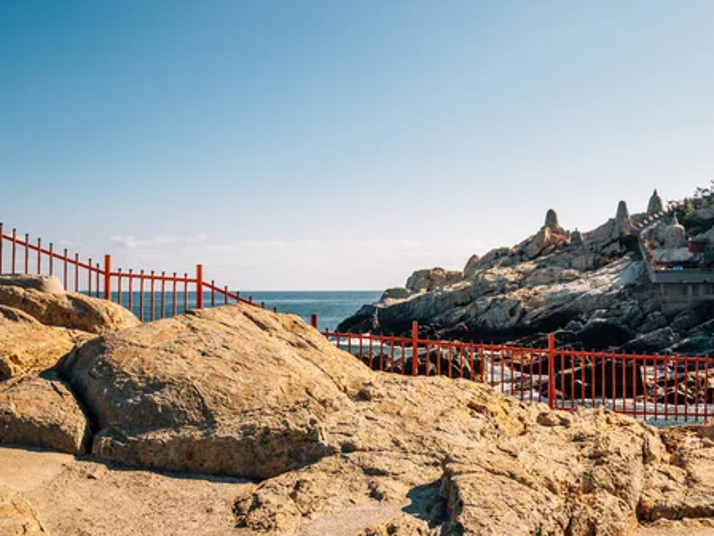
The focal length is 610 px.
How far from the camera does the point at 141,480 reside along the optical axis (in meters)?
5.77

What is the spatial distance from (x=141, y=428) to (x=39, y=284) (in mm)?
4823

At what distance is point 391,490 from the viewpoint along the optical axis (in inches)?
221

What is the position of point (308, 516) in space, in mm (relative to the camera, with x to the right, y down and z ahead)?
(-411, 2128, 5279)

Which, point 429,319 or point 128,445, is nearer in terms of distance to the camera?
point 128,445

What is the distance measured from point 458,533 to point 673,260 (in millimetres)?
48780

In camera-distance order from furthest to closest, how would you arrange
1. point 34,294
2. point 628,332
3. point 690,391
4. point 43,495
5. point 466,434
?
point 628,332 → point 690,391 → point 34,294 → point 466,434 → point 43,495

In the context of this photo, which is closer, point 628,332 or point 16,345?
point 16,345

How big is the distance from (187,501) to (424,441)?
243 centimetres

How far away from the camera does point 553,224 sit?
6189 cm

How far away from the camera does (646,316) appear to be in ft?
136

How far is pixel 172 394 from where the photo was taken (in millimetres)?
6336

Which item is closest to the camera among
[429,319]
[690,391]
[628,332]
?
[690,391]

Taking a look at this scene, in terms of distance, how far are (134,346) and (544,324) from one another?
3983 centimetres

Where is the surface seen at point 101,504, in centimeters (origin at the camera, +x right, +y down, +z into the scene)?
(-218, 202, 536)

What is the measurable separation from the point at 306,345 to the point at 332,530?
3428 mm

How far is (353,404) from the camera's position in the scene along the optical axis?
7.03m

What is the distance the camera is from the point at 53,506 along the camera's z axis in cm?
523

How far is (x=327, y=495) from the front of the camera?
557cm

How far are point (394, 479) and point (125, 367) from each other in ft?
10.00

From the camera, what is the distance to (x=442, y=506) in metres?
5.21

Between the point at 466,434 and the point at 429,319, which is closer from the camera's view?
the point at 466,434

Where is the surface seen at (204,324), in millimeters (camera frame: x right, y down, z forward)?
(-1876, 704, 7716)
